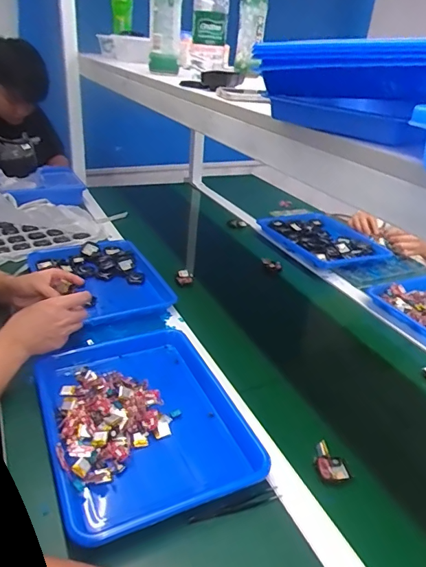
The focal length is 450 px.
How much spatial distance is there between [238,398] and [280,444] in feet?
0.316

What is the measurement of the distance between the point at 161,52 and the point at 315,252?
57.4 centimetres

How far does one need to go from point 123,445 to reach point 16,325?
0.797 ft

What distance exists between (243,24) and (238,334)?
2.324 feet

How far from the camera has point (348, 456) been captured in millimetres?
602

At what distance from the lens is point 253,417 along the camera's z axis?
0.659 meters

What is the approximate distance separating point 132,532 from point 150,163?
1849 millimetres

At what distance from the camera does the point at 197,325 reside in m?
1.029

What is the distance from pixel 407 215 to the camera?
14.90 inches

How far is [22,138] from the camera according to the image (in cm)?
64.5

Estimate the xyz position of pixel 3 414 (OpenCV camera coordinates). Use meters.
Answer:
(-0.298, 0.187, 0.634)

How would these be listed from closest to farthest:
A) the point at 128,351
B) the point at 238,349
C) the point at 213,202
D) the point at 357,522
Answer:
the point at 357,522 < the point at 128,351 < the point at 238,349 < the point at 213,202

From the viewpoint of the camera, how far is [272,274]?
108.2cm

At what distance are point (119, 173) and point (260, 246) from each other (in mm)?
1205

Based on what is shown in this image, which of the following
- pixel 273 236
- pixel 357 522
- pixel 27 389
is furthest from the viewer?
pixel 273 236

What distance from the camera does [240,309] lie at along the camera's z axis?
44.58 inches

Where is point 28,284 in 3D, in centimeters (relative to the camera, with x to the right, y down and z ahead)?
(-31.7, 0.2, 76.7)

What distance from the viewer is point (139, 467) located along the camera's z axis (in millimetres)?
564

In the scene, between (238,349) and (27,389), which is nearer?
(27,389)

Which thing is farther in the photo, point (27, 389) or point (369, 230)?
point (369, 230)

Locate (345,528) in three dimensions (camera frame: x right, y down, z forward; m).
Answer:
(0.157, 0.290, 0.528)

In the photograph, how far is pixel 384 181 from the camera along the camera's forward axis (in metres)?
0.386

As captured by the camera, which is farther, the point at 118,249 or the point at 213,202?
the point at 213,202
